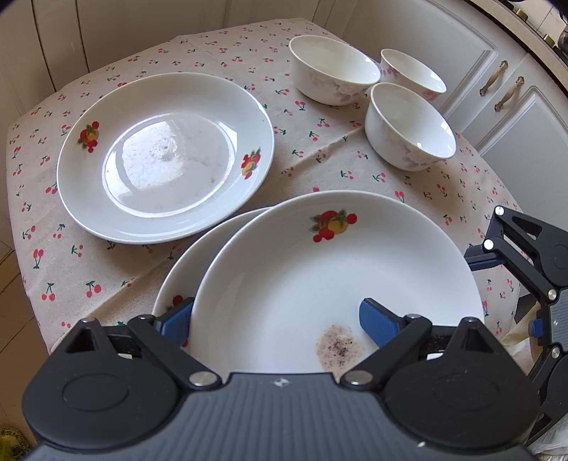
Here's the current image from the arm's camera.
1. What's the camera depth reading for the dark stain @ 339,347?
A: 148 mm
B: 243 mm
A
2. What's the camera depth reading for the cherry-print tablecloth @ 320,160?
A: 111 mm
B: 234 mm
B
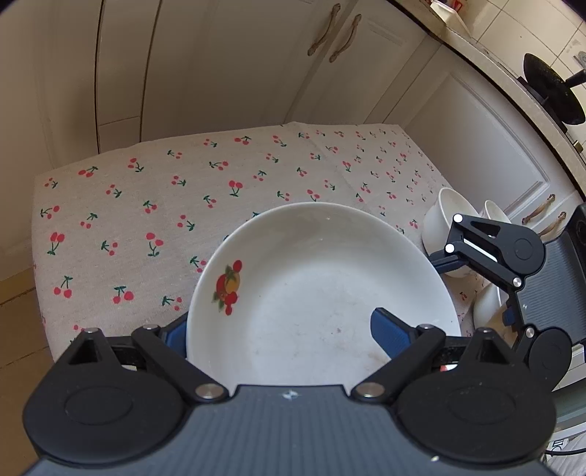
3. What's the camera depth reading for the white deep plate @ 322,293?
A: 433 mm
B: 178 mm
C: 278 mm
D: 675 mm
B
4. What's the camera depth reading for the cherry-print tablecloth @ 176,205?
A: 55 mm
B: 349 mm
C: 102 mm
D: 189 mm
D
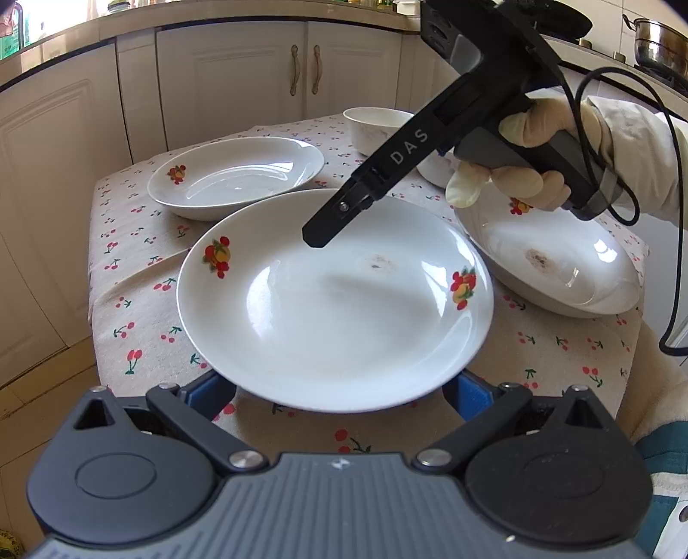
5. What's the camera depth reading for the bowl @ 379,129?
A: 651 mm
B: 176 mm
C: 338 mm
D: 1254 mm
C
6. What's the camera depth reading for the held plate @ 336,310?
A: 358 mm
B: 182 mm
B
